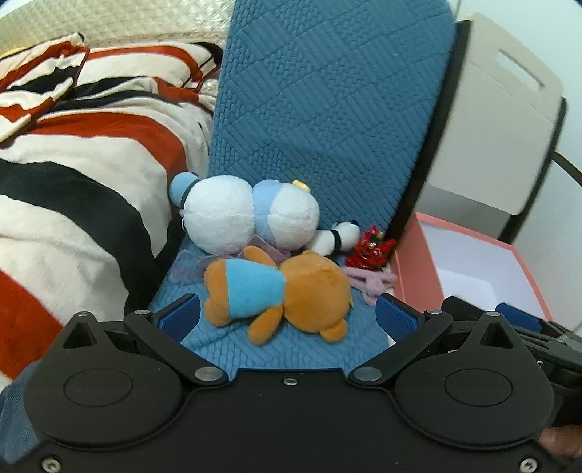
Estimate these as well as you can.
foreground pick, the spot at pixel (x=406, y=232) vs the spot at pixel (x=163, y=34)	the spot at pixel (x=406, y=232)
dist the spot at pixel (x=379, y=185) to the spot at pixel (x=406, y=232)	11.0 cm
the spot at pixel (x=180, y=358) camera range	6.3 cm
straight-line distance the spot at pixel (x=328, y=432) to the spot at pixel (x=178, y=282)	39.9 cm
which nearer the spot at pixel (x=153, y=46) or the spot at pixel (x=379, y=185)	the spot at pixel (x=379, y=185)
